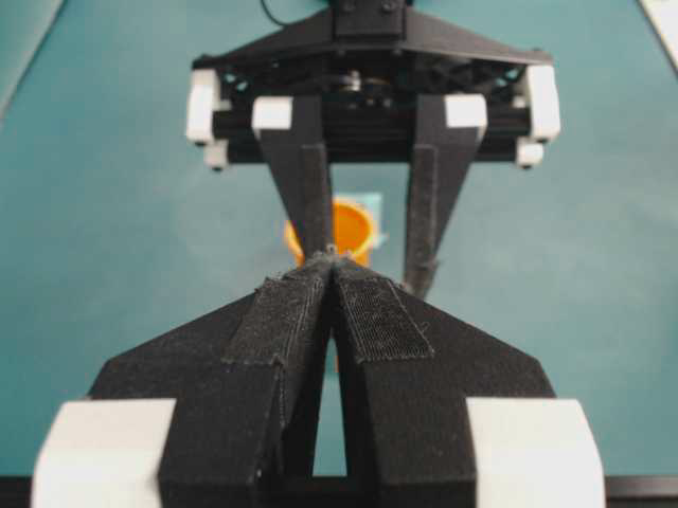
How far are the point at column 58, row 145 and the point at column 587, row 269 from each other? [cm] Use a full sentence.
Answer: In the real scene, the point at column 58, row 145 and the point at column 587, row 269 are separated by 46.5 cm, point to point.
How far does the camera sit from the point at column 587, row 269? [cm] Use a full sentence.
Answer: From the lens, the point at column 587, row 269 is about 49.0 cm away.
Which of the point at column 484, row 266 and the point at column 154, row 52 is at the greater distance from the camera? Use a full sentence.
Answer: Checking the point at column 484, row 266 against the point at column 154, row 52, the farther from the camera turns out to be the point at column 154, row 52.
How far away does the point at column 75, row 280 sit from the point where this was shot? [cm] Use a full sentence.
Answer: The distance between the camera and the point at column 75, row 280 comes out to 49.0 cm.
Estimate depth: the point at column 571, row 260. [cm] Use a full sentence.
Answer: The estimated depth of the point at column 571, row 260 from the camera is 49.7 cm.
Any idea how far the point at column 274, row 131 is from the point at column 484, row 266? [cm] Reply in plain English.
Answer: Straight-line distance, the point at column 274, row 131 to the point at column 484, row 266: 28.8 cm.
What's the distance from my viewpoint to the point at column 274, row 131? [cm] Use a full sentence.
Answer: The point at column 274, row 131 appears at a camera distance of 24.4 cm.
